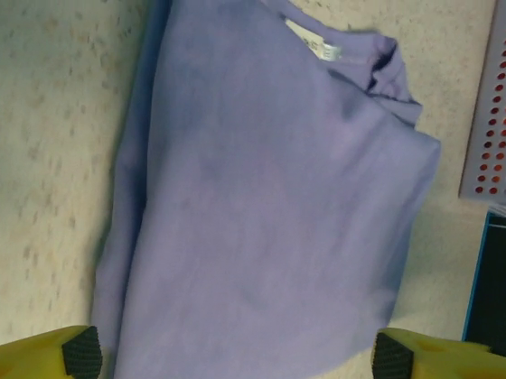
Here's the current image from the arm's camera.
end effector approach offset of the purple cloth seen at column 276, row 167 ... 12 centimetres
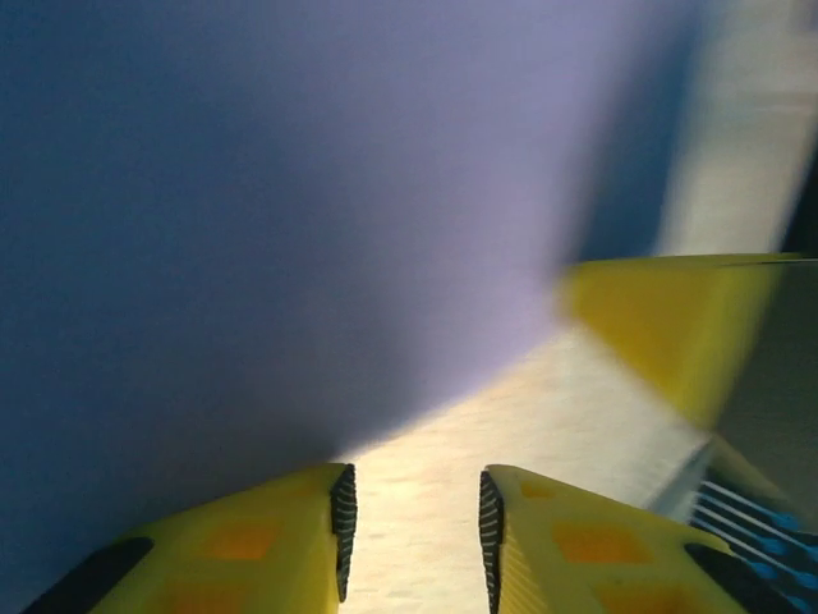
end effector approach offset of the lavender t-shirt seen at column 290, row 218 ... 3 centimetres
